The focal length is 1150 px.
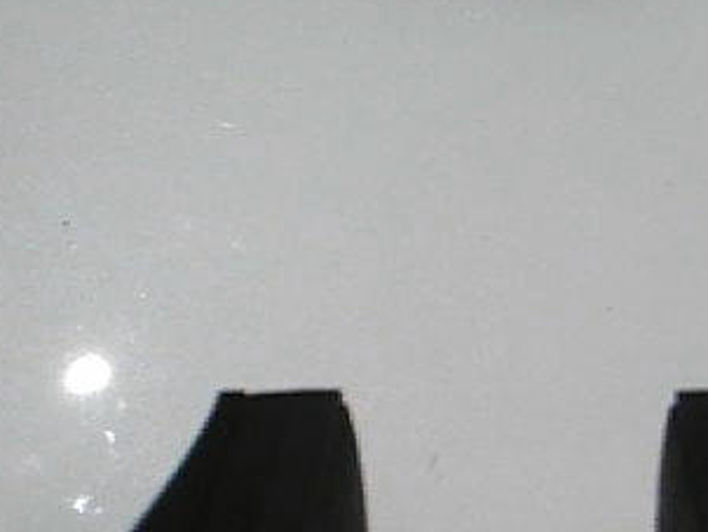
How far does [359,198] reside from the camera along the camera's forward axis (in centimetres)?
51.3

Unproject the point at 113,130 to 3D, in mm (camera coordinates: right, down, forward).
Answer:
(-107, -61, 529)

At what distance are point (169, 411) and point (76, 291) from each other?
67mm

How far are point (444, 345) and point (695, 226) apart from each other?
13.7 cm

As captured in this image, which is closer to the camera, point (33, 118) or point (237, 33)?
point (33, 118)

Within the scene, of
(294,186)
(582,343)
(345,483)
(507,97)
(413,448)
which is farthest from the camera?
(507,97)

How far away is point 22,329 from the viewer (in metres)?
0.46

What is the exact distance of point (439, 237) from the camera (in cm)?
50.2

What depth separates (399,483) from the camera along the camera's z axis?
0.43 meters

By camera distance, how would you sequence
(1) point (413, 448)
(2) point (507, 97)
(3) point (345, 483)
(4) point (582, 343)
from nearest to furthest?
(3) point (345, 483), (1) point (413, 448), (4) point (582, 343), (2) point (507, 97)

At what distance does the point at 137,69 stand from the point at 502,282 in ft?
0.67

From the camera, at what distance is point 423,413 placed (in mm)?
448

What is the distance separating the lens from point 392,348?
1.530 ft

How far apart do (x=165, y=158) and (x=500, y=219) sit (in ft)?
0.49

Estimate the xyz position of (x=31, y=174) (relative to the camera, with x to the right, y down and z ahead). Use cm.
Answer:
(-13.6, -4.0, 51.1)

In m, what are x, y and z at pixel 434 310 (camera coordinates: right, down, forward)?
(0.033, 0.018, 0.479)

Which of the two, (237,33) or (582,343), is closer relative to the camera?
(582,343)

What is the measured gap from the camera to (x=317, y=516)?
0.313ft

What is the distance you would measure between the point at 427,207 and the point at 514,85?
0.10 metres

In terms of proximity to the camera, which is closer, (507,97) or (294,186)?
(294,186)

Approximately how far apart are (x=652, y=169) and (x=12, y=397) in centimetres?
29.3

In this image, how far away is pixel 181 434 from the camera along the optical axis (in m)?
0.44

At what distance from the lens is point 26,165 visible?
513 millimetres
